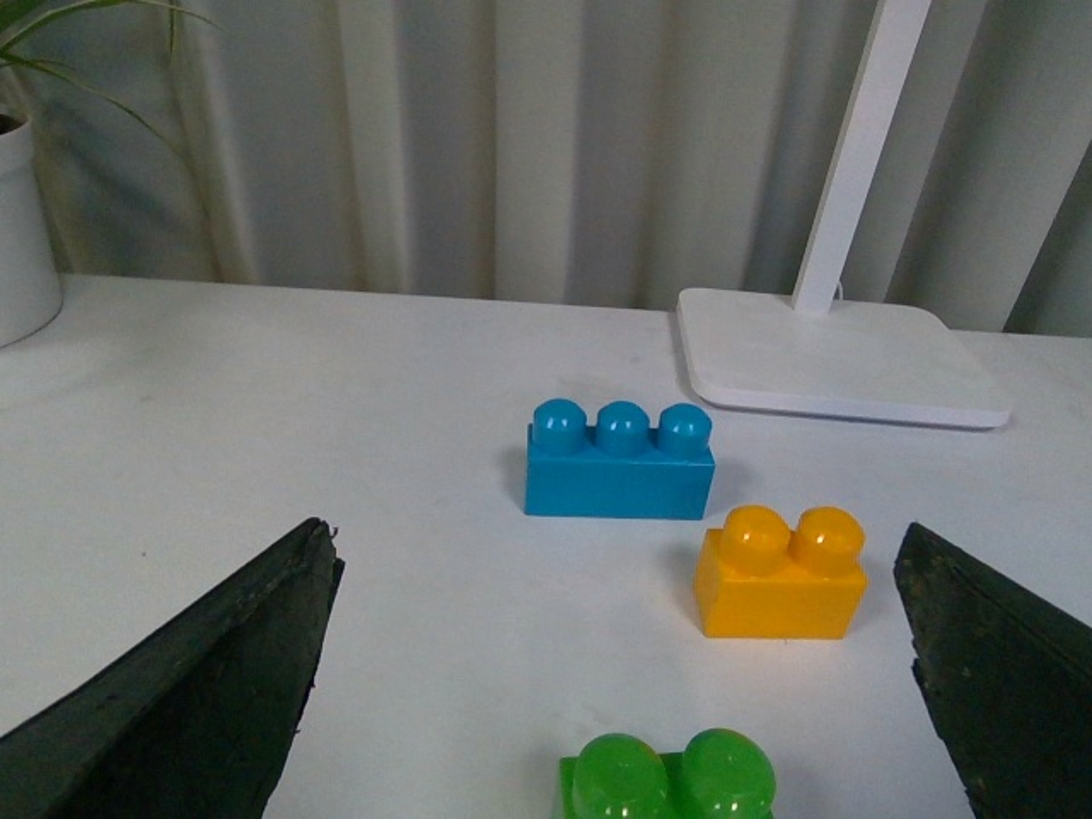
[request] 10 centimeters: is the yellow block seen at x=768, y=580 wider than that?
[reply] no
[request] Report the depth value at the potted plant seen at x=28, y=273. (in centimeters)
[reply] 47.9 centimeters.
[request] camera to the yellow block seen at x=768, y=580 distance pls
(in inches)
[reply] The camera is 11.1 inches from the yellow block seen at x=768, y=580.
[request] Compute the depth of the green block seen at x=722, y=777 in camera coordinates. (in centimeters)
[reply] It's roughly 19.5 centimeters from the lens.
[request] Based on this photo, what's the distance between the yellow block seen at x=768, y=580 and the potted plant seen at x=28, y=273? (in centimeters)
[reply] Looks like 52.8 centimeters.
